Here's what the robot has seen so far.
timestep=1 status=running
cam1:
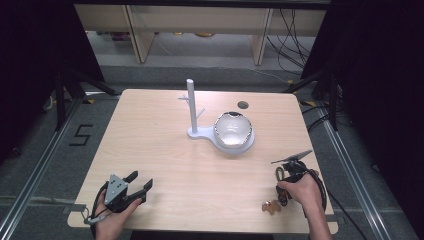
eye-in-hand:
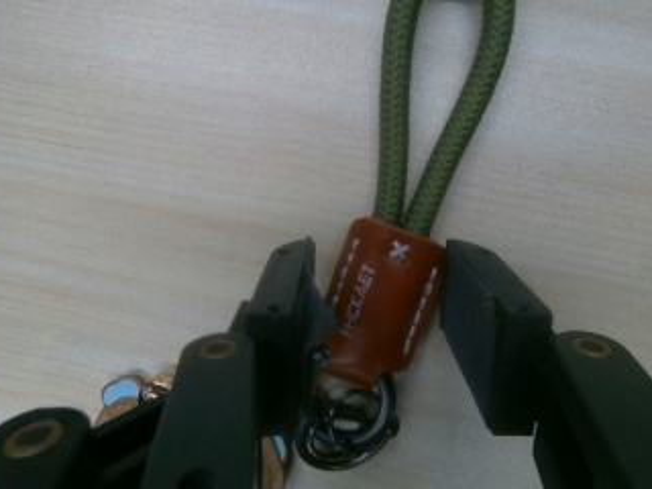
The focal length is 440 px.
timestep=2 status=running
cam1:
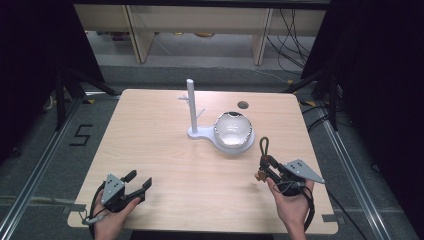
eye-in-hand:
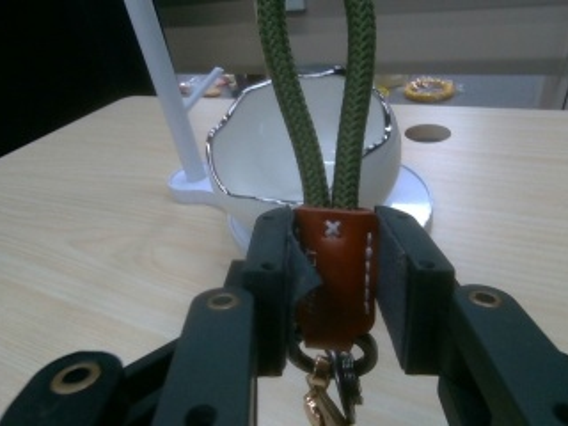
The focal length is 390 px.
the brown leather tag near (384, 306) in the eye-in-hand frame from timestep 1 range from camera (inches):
4
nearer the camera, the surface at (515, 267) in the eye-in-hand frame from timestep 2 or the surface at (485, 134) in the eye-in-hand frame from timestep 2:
surface at (515, 267) in the eye-in-hand frame from timestep 2
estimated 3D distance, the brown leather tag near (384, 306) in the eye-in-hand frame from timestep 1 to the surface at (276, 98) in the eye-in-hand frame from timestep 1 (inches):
3
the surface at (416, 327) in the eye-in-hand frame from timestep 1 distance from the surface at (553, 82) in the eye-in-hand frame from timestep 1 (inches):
3
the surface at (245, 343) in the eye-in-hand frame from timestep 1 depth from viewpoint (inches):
3
